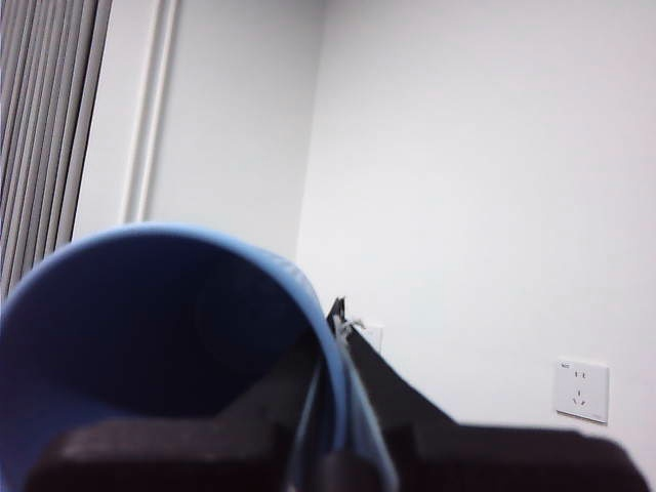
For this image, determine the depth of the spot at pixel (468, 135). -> 106.2 cm
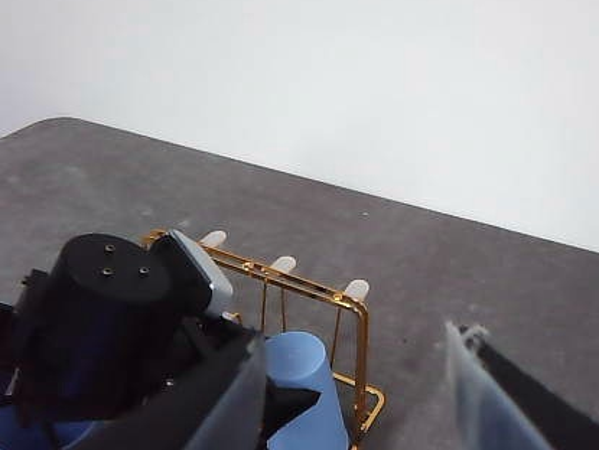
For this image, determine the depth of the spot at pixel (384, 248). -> 87.4 cm
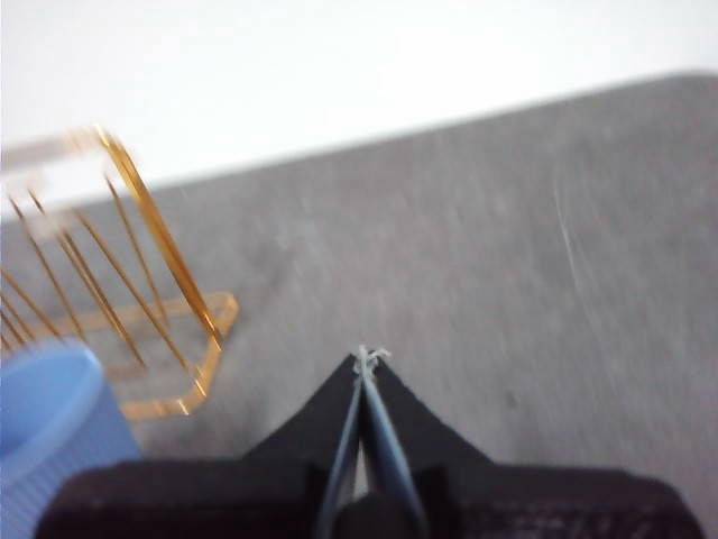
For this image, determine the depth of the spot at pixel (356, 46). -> 68.5 cm
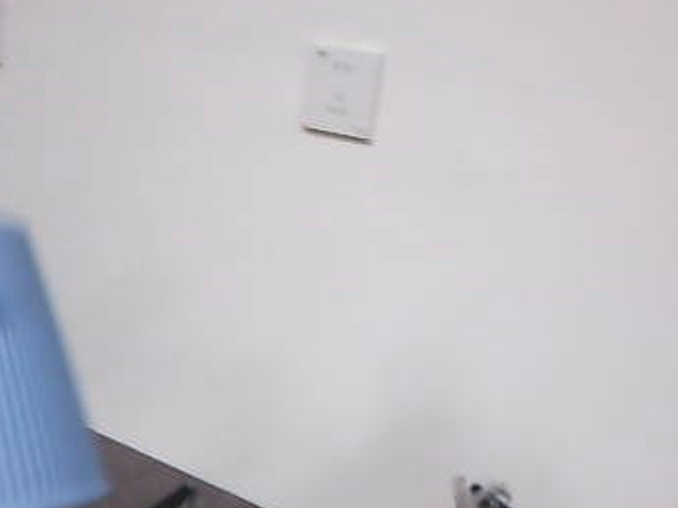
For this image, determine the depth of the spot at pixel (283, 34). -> 94.3 cm
